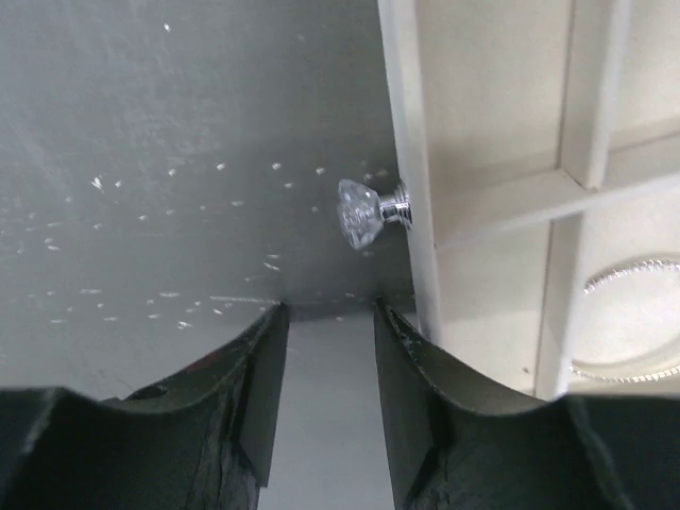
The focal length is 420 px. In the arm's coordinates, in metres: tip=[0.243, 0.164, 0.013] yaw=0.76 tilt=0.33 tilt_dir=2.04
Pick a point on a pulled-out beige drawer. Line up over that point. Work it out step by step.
Pulled-out beige drawer: pixel (499, 203)
Going straight down, the gripper lands at: (329, 311)
Error right in the picture ≈ 0.047 m
Error up in the picture ≈ 0.048 m
Picture right, in the arm's axes = (cos(yaw), sin(yaw)) = (cos(0.76), sin(0.76)) = (0.725, 0.689)
Picture up, in the arm's axes = (-sin(yaw), cos(yaw)) = (-0.689, 0.725)
Move = error right × picture right + error up × picture up = 0.047 × (0.725, 0.689) + 0.048 × (-0.689, 0.725) = (0.001, 0.067) m
New position = tip + move = (0.243, 0.164) + (0.001, 0.067) = (0.244, 0.231) m
Distance to move = √(0.001² + 0.067²) = 0.067 m
Lined up to begin with (within 0.02 m)? 0.067 ≥ 0.02, so no
